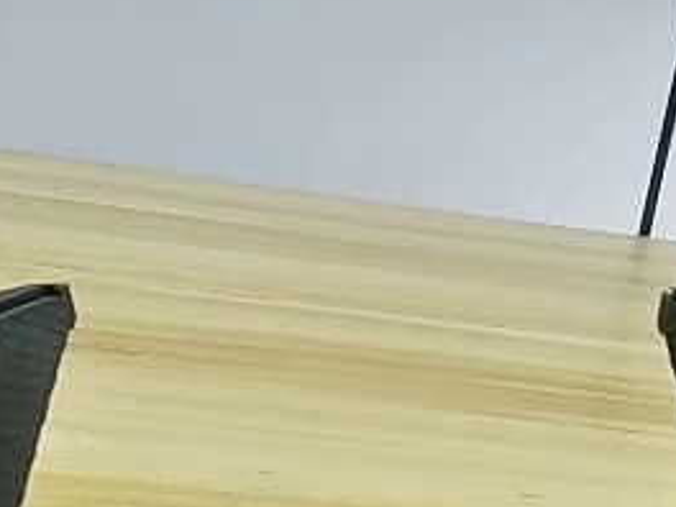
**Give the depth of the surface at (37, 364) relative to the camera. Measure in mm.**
about 93 millimetres

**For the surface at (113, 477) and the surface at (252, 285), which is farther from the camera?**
the surface at (252, 285)

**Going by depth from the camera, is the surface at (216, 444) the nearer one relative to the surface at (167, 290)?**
yes

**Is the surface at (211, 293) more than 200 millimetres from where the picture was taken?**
yes

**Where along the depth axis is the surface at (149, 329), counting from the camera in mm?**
about 367 millimetres

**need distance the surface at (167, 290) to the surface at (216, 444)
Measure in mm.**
about 172 millimetres

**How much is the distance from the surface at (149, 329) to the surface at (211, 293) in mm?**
about 66 millimetres

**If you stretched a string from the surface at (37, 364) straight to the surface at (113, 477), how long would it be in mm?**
about 161 millimetres

